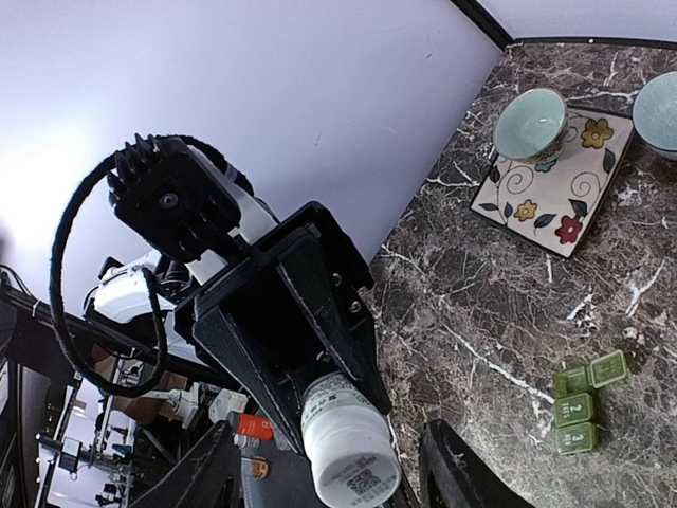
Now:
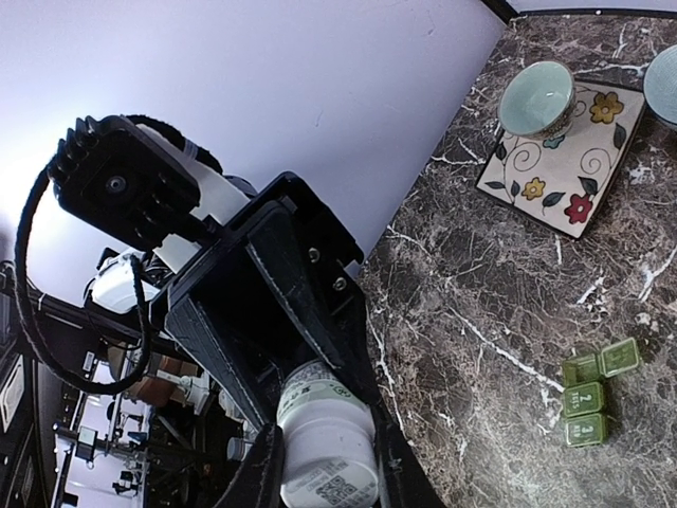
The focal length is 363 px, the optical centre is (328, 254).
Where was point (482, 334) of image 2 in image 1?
[475, 350]
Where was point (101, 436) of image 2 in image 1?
[84, 448]
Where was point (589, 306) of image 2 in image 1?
[579, 322]
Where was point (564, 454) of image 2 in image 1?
[555, 463]
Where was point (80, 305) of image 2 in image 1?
[79, 313]
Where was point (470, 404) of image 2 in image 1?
[463, 417]
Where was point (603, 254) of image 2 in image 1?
[592, 272]
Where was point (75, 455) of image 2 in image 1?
[59, 466]
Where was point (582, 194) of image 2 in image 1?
[572, 215]
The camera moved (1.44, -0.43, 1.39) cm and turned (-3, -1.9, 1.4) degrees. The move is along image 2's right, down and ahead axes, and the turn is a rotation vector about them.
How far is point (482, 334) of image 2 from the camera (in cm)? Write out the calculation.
Match in image 1: (475, 350)
Lens distortion: too large to triangulate
Depth by eye: about 42.2 cm
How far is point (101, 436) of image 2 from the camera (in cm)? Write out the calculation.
Match in image 1: (84, 448)
Lens distortion: too large to triangulate
Depth by eye: about 268.6 cm
